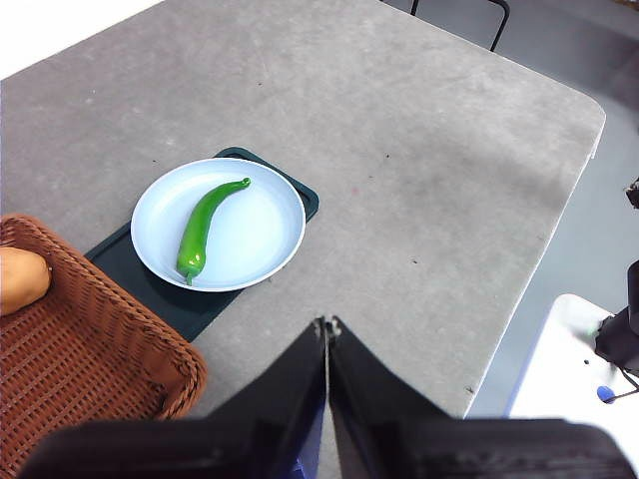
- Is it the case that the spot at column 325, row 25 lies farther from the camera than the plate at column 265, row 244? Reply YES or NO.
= YES
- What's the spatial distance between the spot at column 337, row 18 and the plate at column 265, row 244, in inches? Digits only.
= 21.7
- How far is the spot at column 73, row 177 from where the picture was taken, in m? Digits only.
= 0.588
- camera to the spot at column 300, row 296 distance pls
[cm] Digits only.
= 52.3
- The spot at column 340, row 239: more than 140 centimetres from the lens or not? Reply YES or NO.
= NO
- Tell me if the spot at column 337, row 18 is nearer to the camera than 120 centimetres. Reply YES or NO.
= YES
